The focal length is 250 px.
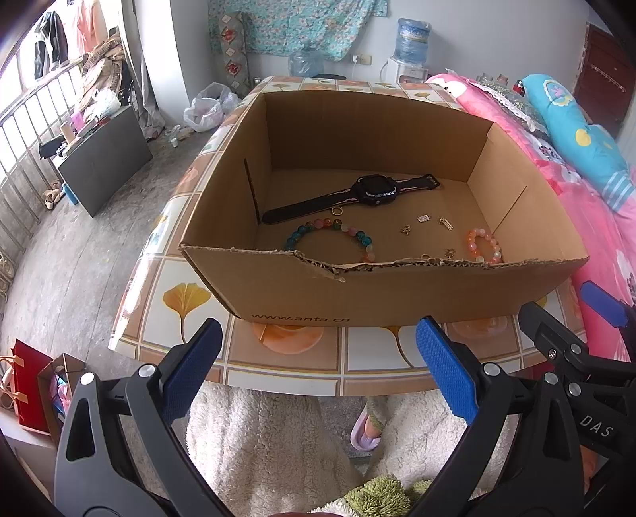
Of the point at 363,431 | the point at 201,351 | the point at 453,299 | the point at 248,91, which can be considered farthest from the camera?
the point at 248,91

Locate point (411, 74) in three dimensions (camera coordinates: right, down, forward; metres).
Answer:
(0.674, -1.318, 1.352)

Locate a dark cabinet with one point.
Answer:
[103, 159]

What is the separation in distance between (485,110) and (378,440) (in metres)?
0.877

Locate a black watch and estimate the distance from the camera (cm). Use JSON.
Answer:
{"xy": [358, 193], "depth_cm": 26.9}

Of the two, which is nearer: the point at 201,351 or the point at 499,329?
the point at 201,351

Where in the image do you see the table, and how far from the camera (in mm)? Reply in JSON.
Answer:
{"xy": [278, 358], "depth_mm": 180}

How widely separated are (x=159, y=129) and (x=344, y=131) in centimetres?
175.3

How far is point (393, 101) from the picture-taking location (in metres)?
0.229

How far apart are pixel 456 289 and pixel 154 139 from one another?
1.909m

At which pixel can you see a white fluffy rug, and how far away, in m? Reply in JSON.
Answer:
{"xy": [278, 438], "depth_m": 0.173}

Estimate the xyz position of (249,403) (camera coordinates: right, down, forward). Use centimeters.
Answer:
(-6.3, 13.2, 18.0)

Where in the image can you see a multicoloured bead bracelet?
(360, 237)

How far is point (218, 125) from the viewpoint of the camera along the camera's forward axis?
1306mm

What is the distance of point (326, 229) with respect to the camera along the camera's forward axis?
253mm

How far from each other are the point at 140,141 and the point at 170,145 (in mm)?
235

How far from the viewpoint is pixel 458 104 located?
1.598 ft

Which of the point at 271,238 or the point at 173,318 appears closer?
the point at 173,318

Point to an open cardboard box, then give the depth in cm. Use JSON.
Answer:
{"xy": [398, 294], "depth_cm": 13.5}

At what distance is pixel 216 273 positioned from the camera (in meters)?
0.125

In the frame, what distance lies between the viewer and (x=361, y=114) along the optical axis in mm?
246

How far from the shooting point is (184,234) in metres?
0.109

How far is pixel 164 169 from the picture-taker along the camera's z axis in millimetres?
1088
